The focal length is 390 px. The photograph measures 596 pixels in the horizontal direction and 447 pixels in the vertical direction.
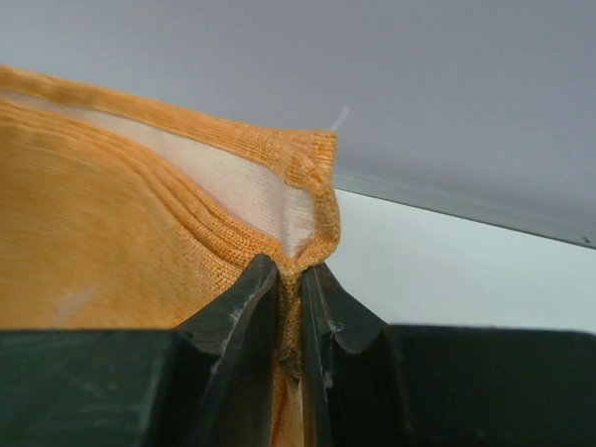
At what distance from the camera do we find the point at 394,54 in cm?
36.0

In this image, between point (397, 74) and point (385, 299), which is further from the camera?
point (385, 299)

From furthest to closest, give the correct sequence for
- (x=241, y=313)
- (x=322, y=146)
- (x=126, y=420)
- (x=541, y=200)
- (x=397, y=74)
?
(x=541, y=200) → (x=397, y=74) → (x=322, y=146) → (x=241, y=313) → (x=126, y=420)

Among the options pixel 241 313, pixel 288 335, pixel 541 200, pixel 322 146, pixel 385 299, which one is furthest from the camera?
pixel 541 200

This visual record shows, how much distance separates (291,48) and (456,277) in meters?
0.31

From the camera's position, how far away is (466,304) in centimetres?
42.7

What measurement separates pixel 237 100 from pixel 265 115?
3.6 cm

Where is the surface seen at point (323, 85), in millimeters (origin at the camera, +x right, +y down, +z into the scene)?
(27, -145, 407)

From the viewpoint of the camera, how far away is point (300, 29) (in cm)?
35.7

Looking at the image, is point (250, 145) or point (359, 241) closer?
point (250, 145)

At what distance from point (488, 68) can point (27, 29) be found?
0.49 meters

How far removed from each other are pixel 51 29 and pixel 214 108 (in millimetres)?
192

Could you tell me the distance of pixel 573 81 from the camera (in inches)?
13.62

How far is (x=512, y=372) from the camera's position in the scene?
31 millimetres

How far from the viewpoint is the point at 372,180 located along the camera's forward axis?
0.51 metres

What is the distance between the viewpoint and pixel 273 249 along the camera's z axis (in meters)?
0.14

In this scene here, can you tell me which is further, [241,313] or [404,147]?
[404,147]

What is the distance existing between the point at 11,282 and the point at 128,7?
279 mm

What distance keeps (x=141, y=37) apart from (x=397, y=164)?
323 mm

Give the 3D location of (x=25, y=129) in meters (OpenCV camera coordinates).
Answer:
(-0.157, -0.054, 0.220)

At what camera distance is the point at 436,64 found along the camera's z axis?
1.181 feet

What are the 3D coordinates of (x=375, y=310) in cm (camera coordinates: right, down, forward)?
(8.3, 9.3, 41.7)

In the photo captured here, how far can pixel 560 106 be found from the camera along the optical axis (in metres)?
0.37
